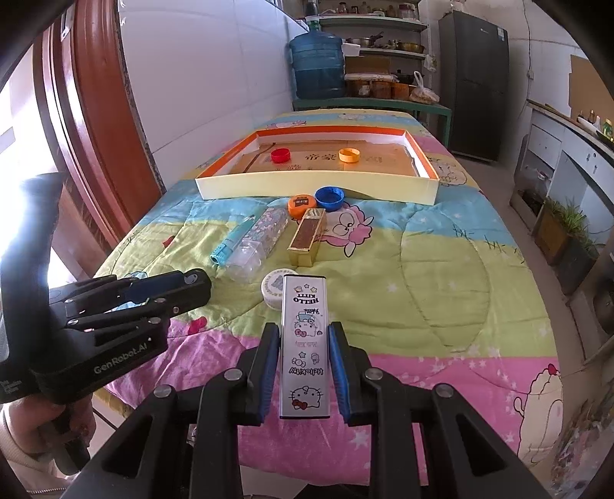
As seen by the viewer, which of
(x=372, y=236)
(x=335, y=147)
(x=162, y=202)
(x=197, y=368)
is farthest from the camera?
(x=335, y=147)

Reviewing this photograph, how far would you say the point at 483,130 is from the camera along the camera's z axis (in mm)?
1386

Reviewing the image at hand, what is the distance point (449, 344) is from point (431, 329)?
0.66 inches

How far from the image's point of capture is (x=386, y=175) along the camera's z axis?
223 millimetres

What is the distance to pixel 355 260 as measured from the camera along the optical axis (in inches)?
7.38

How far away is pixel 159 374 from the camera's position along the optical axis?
132mm

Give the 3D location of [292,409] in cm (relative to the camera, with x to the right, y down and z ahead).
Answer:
(-0.6, 6.6, 9.6)

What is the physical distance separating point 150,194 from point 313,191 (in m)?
0.273

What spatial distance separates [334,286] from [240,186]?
18.1 cm

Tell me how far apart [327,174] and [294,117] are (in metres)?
0.587

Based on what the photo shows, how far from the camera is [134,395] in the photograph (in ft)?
0.392

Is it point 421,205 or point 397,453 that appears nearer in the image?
point 397,453

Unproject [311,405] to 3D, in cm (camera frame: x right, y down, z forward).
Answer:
(0.3, 6.4, 9.8)

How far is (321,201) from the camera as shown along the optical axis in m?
0.243

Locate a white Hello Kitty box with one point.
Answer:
[305, 346]

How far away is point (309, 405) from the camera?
0.097 m

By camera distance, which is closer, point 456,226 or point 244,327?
point 244,327

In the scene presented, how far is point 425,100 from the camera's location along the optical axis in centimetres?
84.0
